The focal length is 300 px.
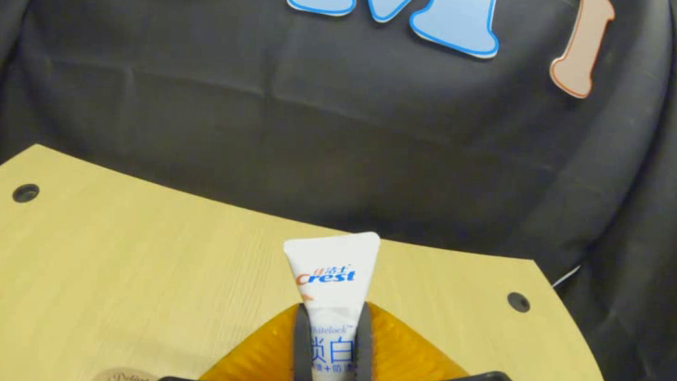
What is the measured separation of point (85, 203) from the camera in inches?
14.40

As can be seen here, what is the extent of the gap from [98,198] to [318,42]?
1.680 feet

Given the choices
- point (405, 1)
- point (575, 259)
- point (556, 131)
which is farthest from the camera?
point (575, 259)

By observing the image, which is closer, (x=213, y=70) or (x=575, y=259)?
(x=213, y=70)

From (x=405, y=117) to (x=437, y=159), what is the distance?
0.13 metres

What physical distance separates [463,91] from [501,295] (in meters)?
0.46

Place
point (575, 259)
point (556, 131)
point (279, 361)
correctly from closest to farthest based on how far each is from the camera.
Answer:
point (279, 361) → point (556, 131) → point (575, 259)

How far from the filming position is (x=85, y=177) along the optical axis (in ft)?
1.35

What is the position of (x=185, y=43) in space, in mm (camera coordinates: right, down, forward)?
(-309, -332, 471)

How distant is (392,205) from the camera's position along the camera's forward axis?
2.217 ft

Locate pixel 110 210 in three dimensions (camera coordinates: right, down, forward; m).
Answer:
(-0.372, 0.043, 0.380)

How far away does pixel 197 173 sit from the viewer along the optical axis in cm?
60.6

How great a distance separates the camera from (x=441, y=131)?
591 millimetres

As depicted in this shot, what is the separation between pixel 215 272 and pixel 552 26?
860mm

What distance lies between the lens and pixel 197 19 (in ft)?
1.48

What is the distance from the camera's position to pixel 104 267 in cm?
29.8

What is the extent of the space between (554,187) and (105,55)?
1186mm

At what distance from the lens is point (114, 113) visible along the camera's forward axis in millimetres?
516

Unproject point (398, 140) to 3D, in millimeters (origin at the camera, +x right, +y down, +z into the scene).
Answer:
(126, -116, 600)

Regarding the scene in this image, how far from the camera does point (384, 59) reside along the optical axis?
513 mm

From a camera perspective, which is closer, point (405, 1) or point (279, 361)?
point (279, 361)

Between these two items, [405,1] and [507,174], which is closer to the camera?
[405,1]

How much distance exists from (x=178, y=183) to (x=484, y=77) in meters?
0.72
